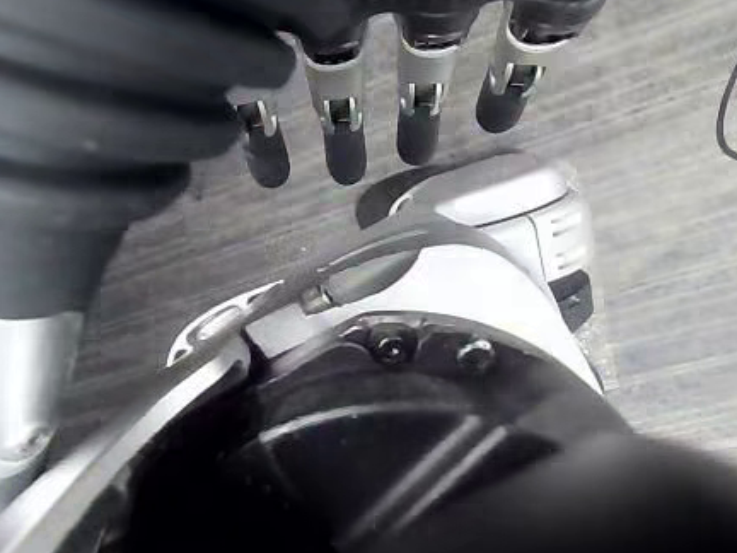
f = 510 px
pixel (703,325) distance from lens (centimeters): 63.6
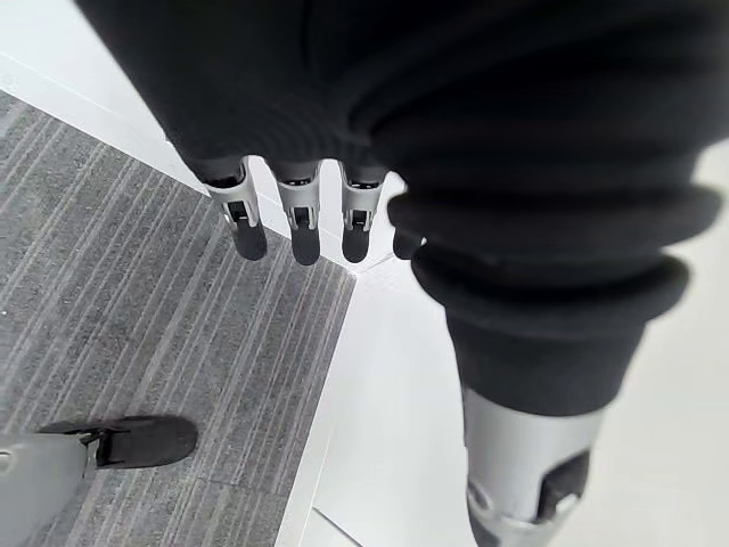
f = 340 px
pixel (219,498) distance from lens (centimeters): 52.1
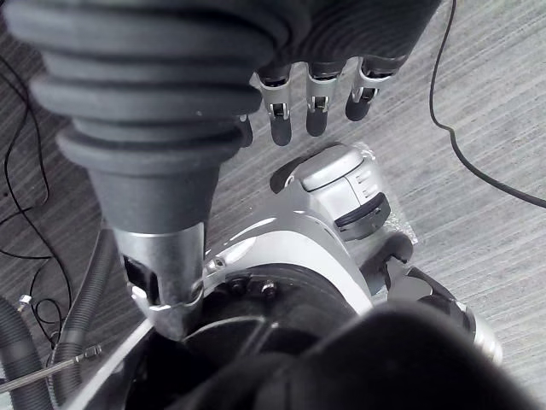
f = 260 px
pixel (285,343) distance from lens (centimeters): 8.0
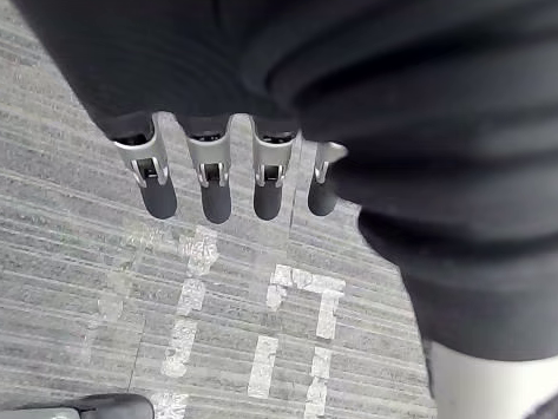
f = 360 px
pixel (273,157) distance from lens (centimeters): 15.7
